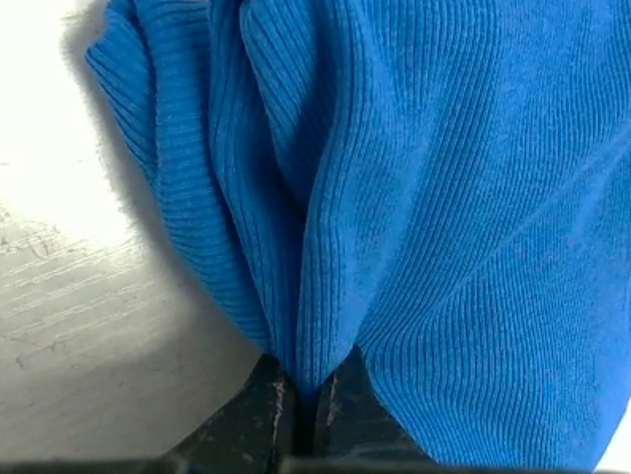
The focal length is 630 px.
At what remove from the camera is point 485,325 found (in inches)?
5.86

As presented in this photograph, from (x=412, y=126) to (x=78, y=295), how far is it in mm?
65

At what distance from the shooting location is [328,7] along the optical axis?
0.093 meters

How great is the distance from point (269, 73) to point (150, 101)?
0.020 metres

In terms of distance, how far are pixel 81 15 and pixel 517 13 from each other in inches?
2.95

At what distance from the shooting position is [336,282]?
0.107 meters

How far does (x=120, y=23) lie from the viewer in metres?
0.097

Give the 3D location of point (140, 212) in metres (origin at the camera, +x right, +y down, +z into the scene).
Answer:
(-0.031, -0.004, 0.114)

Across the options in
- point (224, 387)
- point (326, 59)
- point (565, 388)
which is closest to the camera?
point (326, 59)

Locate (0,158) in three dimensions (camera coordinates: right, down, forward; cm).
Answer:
(-4.7, -1.2, 9.6)

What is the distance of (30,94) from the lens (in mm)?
97

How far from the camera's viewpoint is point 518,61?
0.390 ft

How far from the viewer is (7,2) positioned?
0.301 feet

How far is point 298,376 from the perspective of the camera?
112mm

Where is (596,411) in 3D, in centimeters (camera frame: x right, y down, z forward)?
(9.0, 5.6, 19.2)

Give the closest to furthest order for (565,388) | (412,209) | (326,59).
(326,59)
(412,209)
(565,388)

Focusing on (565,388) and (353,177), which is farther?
(565,388)

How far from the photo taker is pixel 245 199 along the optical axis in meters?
0.106

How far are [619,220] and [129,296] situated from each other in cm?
15.4

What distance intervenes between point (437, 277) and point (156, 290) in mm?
57

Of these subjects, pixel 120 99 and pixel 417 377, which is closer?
pixel 120 99

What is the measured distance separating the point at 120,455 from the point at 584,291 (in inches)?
5.31

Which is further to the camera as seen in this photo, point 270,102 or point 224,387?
point 224,387
